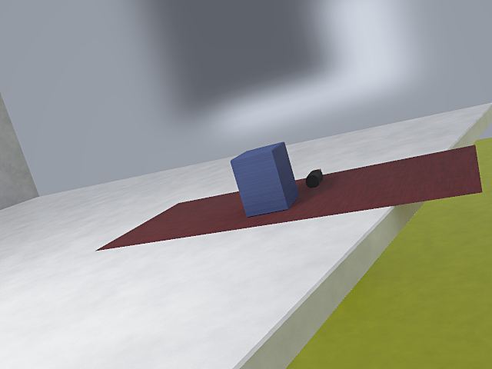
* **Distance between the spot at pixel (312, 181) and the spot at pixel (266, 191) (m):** 0.102
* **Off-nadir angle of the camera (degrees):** 80
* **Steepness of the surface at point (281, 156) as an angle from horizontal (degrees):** 90
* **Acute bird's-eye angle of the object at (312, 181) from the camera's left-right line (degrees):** 71
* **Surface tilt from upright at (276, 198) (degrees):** 0
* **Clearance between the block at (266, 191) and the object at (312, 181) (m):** 0.032
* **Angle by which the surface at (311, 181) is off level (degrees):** 89
